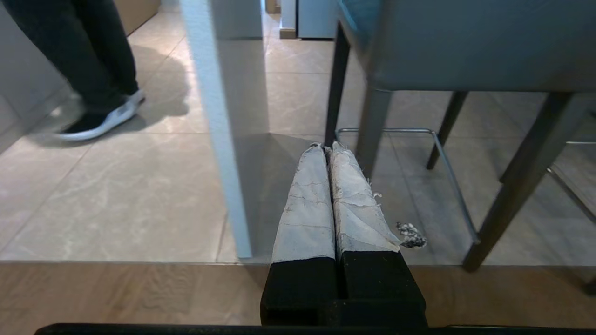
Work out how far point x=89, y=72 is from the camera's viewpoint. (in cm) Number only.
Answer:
109.5
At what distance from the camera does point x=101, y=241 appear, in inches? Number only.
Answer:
34.1
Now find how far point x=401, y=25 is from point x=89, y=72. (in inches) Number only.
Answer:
45.5
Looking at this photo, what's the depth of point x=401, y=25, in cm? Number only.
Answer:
39.7
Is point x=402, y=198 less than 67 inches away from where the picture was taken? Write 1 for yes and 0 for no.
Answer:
1
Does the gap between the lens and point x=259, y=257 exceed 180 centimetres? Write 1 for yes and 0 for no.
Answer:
0
